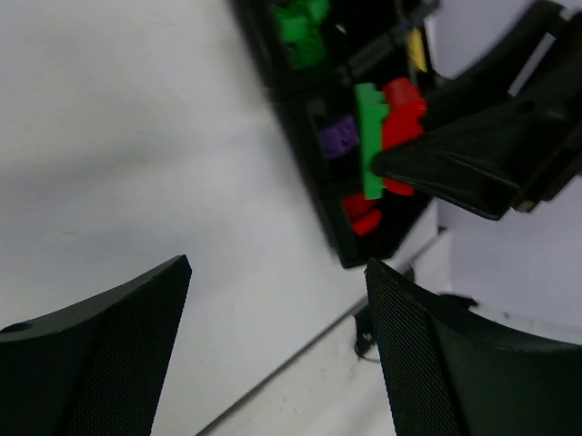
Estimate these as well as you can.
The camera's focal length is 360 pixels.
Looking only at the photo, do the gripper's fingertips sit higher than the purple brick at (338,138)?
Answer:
no
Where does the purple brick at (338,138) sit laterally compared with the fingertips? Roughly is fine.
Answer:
6 centimeters right
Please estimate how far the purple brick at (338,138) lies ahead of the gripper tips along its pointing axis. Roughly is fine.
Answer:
25 centimeters
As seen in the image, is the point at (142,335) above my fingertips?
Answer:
no
